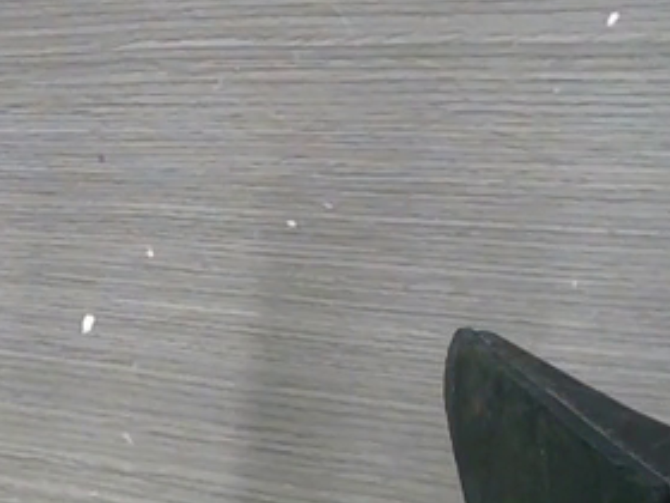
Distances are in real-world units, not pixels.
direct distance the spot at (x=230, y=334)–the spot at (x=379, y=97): 0.081 m
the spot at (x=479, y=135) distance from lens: 0.295 m
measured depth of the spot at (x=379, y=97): 0.305 m
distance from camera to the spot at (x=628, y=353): 0.275 m
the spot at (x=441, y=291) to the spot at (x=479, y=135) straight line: 0.045 m
